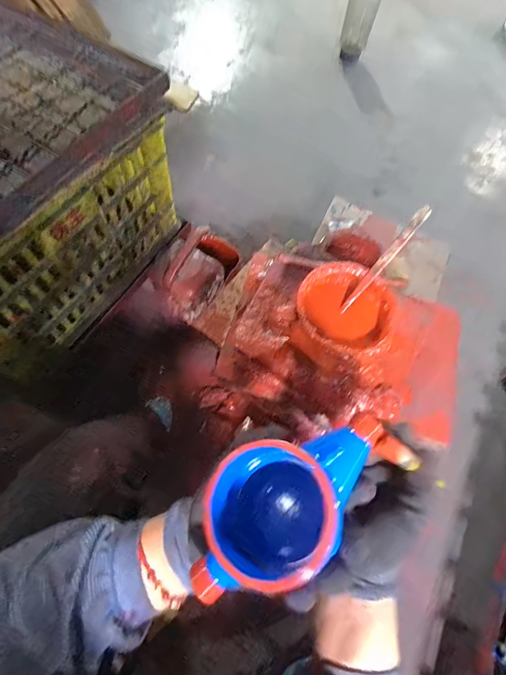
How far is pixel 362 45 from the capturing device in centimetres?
159.8

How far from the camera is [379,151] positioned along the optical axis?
131.5 cm

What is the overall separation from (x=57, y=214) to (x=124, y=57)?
0.283 metres

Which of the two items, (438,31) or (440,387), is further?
(438,31)

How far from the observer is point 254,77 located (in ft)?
5.355

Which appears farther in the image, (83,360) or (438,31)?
(438,31)

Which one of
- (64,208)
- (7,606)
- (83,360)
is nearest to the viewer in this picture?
(7,606)

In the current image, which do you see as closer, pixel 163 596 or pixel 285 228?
pixel 163 596

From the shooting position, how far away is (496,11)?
1.840 meters

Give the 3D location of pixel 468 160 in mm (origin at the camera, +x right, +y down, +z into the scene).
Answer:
(830, -684, 1354)

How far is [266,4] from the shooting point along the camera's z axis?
1.919 m

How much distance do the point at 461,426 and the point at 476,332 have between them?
0.906 ft

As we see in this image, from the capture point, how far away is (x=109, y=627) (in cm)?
26.9

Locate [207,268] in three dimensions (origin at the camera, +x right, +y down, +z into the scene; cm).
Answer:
(-9.6, -14.4, 73.5)

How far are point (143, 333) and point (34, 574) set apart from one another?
63.8 cm

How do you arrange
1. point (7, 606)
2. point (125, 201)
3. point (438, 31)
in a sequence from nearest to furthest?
point (7, 606), point (125, 201), point (438, 31)

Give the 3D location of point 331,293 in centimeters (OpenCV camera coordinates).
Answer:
(12.4, -7.0, 55.8)

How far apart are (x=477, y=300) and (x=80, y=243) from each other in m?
1.167

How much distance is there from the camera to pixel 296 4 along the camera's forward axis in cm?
189.8

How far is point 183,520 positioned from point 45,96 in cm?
70.8

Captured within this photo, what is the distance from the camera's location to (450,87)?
1.525 meters

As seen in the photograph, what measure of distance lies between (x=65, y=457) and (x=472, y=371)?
3.294 ft

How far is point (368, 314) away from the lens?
54.3 centimetres
